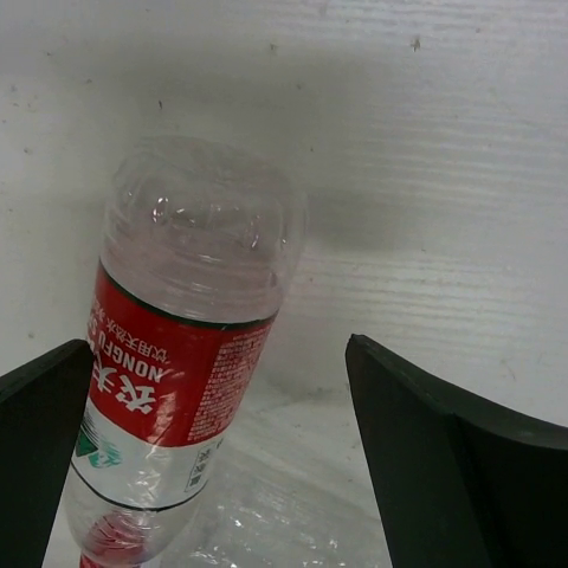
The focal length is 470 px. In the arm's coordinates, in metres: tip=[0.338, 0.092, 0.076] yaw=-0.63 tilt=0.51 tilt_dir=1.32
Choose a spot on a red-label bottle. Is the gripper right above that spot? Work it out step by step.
Red-label bottle: pixel (179, 343)
Going straight down, the gripper lands at: (217, 347)
Gap right in the picture ≈ -0.009 m
Gap up in the picture ≈ 0.009 m
Picture right, in the arm's axes = (cos(yaw), sin(yaw)) = (cos(-0.63), sin(-0.63)) = (0.808, -0.589)
Picture up, in the arm's axes = (-sin(yaw), cos(yaw)) = (0.589, 0.808)
Move = gap right × picture right + gap up × picture up = -0.009 × (0.808, -0.589) + 0.009 × (0.589, 0.808) = (-0.002, 0.013) m
Target = tip + move = (0.338, 0.092) + (-0.002, 0.013) = (0.336, 0.105) m
Length of the move = √((-0.002)² + 0.013²) = 0.013 m
Lined up (within 0.02 m)? 0.013 < 0.02, so yes
